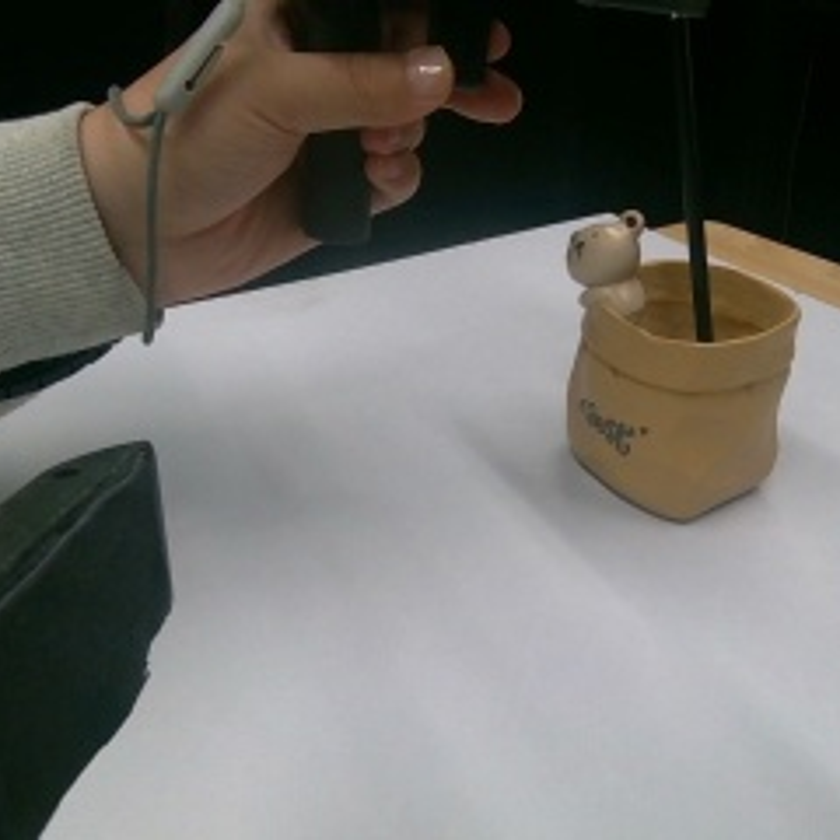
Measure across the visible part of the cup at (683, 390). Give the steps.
Actual size: about 7.8 cm
Endpoints: (570, 371), (777, 407)
Size in pixels = sqrt((777 - 570)^2 + (407 - 371)^2) = 210 px
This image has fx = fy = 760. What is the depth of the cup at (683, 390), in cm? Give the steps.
Depth = focal length * actual size / size in pixels = 760 * 7.8 / 210 = 28.2 cm
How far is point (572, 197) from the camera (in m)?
1.201
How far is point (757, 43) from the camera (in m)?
1.242
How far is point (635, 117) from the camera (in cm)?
118.4
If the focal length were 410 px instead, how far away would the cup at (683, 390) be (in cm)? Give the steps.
Depth = focal length * actual size / size in pixels = 410 * 7.8 / 210 = 15.2 cm
